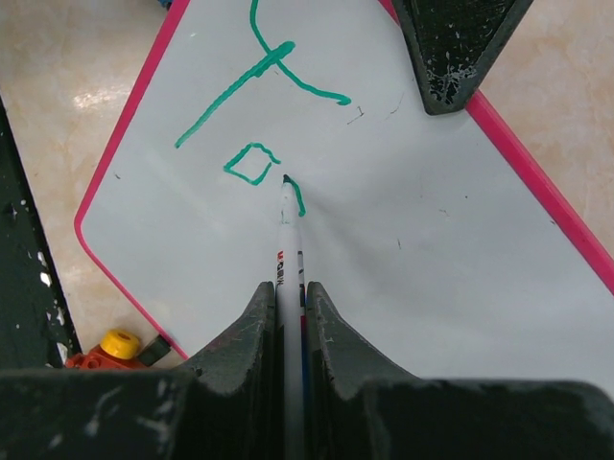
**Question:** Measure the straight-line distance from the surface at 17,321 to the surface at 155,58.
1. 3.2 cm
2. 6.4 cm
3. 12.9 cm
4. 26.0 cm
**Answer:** 4

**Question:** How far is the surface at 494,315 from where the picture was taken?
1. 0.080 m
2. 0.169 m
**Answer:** 2

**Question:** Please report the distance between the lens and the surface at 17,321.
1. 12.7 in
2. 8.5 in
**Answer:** 1

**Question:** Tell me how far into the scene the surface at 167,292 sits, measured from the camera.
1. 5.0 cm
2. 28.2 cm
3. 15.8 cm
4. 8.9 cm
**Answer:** 2

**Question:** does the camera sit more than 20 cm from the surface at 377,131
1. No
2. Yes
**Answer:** 1

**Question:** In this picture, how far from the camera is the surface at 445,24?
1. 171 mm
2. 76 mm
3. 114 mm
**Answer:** 3

